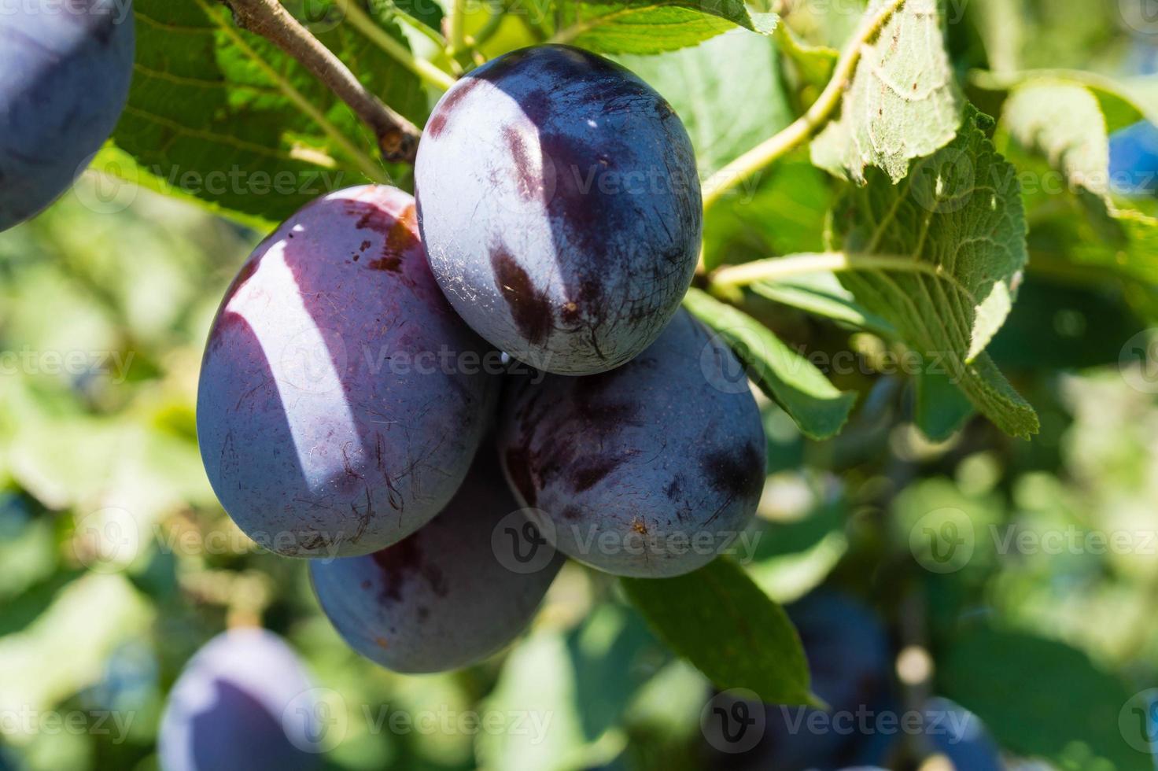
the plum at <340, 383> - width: 1.4 in
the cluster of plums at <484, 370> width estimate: 2.7 in
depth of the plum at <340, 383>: 7.1 in
